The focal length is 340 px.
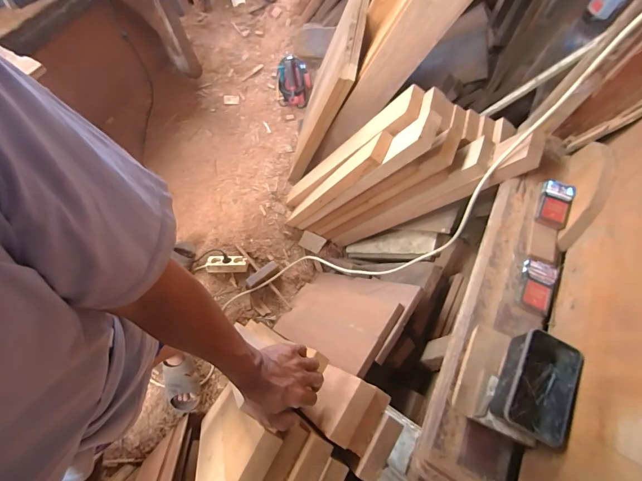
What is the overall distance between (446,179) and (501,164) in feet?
0.441

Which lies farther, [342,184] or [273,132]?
[273,132]

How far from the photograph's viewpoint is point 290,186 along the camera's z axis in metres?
1.505

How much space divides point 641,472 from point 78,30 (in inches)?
69.29

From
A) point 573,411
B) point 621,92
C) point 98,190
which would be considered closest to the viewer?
point 98,190

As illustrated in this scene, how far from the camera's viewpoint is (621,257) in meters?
0.514

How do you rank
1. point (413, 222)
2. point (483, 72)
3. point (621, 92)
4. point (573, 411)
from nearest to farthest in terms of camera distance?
point (573, 411), point (621, 92), point (413, 222), point (483, 72)

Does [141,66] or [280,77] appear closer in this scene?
[141,66]

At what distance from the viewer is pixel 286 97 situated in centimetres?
166.4

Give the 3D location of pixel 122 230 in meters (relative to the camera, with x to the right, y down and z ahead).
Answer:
(-0.155, -0.008, 0.264)

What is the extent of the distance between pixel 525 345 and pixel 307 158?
42.24 inches

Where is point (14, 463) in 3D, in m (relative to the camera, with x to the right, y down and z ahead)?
(-0.238, 0.173, 0.263)

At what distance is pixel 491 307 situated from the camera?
61.9cm

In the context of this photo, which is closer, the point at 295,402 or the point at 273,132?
the point at 295,402

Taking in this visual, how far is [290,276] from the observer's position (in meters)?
1.377

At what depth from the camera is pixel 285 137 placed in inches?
64.01

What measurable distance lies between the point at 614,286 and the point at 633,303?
0.157ft

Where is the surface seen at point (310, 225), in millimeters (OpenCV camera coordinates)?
(-42, -61, 1394)

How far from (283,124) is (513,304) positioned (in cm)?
135.7

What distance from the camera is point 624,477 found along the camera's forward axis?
365mm

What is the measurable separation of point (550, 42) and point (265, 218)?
3.727ft

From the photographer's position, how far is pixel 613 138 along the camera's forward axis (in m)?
0.651

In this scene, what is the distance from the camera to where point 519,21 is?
119.9cm
